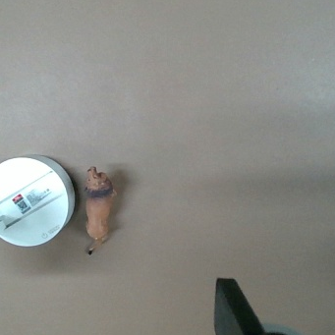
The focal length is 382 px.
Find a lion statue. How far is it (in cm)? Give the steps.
Location: (99, 215)
Endpoints: (85, 208), (111, 208)
Size in pixels = 111 - 85 = 26 px
Physical size ~ 3.1 cm
Depth = focal length * physical size / size in pixels = 382 * 3.1 / 26 = 45.5 cm
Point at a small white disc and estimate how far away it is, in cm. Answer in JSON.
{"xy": [27, 200], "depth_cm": 50.3}
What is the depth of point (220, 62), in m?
0.482
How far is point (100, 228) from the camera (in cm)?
47.2
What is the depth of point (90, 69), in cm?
49.9
